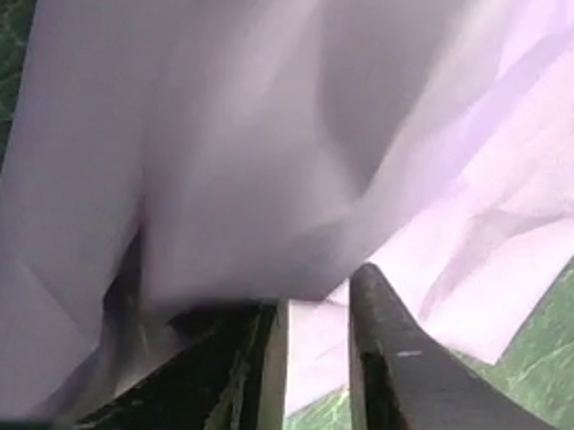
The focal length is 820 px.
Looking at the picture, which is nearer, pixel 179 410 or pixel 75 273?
pixel 179 410

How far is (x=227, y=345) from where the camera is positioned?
4.15 inches

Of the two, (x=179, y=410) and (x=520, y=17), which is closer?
(x=179, y=410)

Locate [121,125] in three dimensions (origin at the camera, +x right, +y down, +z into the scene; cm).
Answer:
(-2.2, -1.2, 10.9)

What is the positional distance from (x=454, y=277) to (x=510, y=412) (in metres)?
0.102

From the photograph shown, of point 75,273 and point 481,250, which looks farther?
point 481,250

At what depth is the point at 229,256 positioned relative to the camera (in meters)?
0.117

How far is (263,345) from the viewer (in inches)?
4.55

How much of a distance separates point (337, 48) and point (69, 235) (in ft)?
0.146

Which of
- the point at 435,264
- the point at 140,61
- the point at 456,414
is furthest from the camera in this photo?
the point at 435,264

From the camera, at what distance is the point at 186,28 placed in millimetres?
105

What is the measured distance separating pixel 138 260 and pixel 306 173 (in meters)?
0.028

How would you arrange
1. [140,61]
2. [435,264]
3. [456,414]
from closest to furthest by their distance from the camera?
[456,414] < [140,61] < [435,264]

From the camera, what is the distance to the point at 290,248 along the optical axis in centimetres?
12.0

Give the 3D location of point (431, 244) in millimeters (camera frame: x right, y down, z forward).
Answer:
(31, 6, 173)

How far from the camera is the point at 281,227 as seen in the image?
117 millimetres

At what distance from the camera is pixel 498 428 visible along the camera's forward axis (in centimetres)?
7.8

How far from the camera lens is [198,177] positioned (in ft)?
0.364

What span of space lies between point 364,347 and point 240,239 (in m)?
0.023

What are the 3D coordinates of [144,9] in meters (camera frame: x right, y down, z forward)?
(-0.018, -0.026, 0.102)

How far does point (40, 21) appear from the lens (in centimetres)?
10.1

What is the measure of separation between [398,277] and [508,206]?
1.12 inches

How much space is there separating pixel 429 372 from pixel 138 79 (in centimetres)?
5.2
